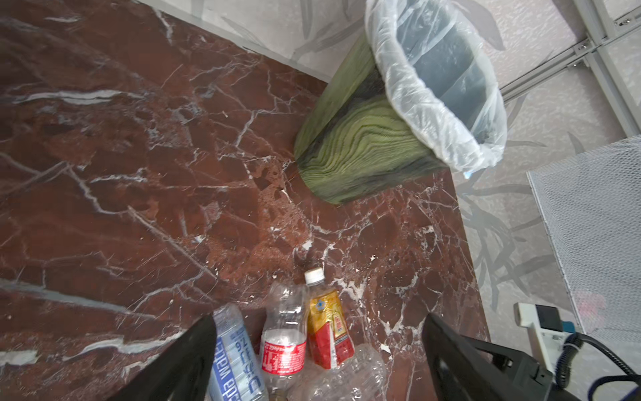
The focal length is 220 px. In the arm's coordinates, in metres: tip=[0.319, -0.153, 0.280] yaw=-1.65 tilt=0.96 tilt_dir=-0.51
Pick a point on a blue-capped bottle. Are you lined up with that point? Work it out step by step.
Blue-capped bottle: at (237, 383)
Where the gripper would land if it went straight down: (223, 308)
Offset right in the image ~ 0.025 m
Offset up in the image ~ -0.072 m
Image right, in the arm's axes = (cos(yaw), sin(yaw)) = (cos(-1.65), sin(-1.65)) = (-0.079, -0.997)
Image up, in the arm's axes = (-sin(yaw), cos(yaw)) = (0.997, -0.079)
Move = offset right * image right + offset up * image up = 0.025 * (-0.079, -0.997) + (-0.072) * (0.997, -0.079) = (-0.074, -0.019) m
Goal = tip + move = (0.319, -0.153) + (-0.074, -0.019) = (0.245, -0.172) m
Length of the move = sqrt((-0.074)**2 + (-0.019)**2) = 0.076 m
Lined up (within 0.02 m)? 0.076 >= 0.02, so no
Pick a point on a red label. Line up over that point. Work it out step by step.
Red label: at (283, 358)
Where the gripper would land if it went straight down: (223, 308)
Offset right in the image ~ 0.079 m
Offset up in the image ~ -0.056 m
Image right, in the arm's axes = (cos(yaw), sin(yaw)) = (cos(-1.65), sin(-1.65)) = (-0.079, -0.997)
Image up, in the arm's axes = (-sin(yaw), cos(yaw)) = (0.997, -0.079)
Move = offset right * image right + offset up * image up = 0.079 * (-0.079, -0.997) + (-0.056) * (0.997, -0.079) = (-0.062, -0.074) m
Goal = tip + move = (0.319, -0.153) + (-0.062, -0.074) = (0.257, -0.227) m
Length of the move = sqrt((-0.062)**2 + (-0.074)**2) = 0.097 m
Lined up before the move (within 0.02 m)? 0.097 >= 0.02, so no
